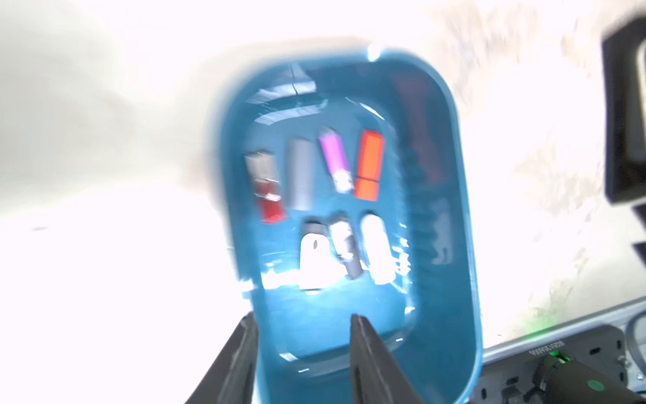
- Between pixel [523, 123] and pixel [235, 302], which is further from where the shot was taken?
- Pixel [523, 123].
- From where this photo was taken, how far away is pixel [452, 247]? (Unit: centimetres)
- 19.9 cm.
- So which is further, pixel [519, 196] or pixel [382, 259]?
- Pixel [519, 196].
- What distance is pixel [375, 264] from the camera at? (Unit: centimetres)
- 22.6 cm.
- Does pixel [158, 333] lie beyond 10 cm of the camera? True or false?
- True.
